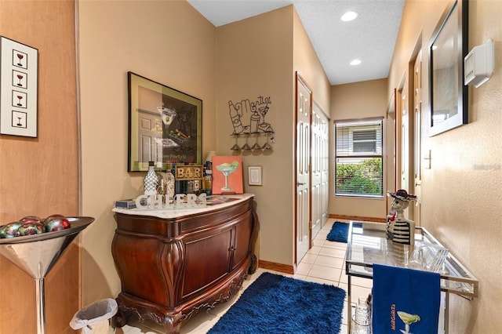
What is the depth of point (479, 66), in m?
0.82
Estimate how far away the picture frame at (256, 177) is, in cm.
281.6
